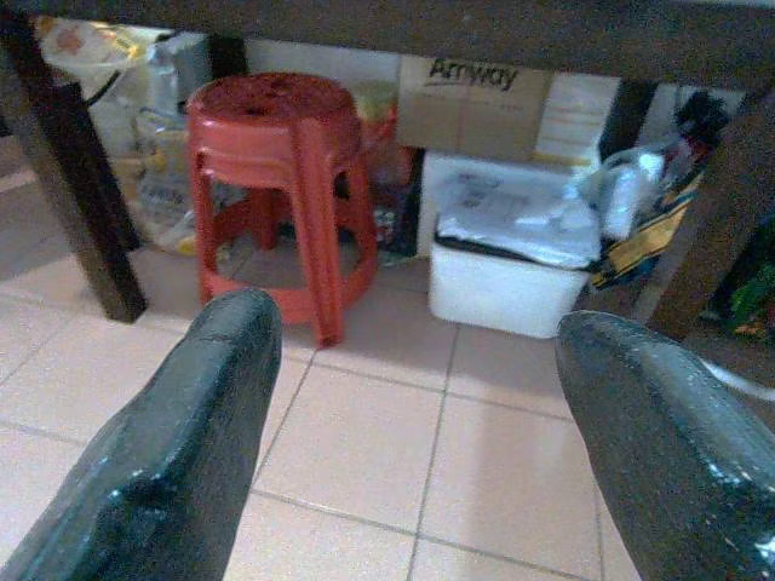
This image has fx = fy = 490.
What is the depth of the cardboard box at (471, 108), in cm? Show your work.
Physical size: about 29.5 cm
Edge pixels: (399, 100), (540, 116)
Apparent size = sqrt((540 - 399)^2 + (116 - 100)^2) = 142 px
Depth = focal length * physical size / apparent size = 490 * 29.5 / 142 = 101.8 cm
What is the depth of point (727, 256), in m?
0.633
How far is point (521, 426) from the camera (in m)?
0.913
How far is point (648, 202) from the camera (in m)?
0.984
